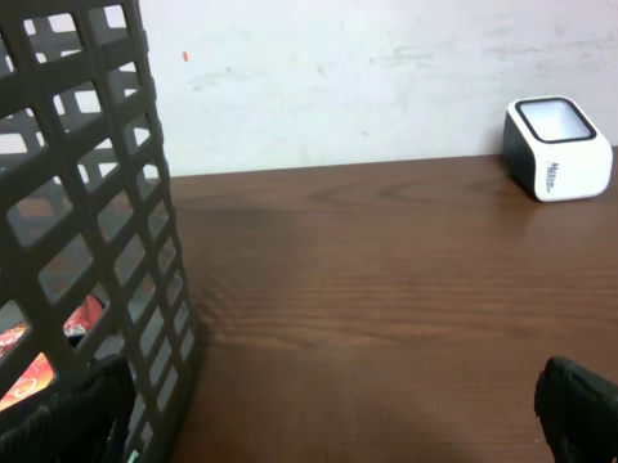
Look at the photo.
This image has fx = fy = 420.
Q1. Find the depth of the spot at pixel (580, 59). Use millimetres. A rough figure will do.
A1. 520 mm.

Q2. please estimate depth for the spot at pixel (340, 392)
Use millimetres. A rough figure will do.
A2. 285 mm.

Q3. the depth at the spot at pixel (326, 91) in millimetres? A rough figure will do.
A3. 567 mm.

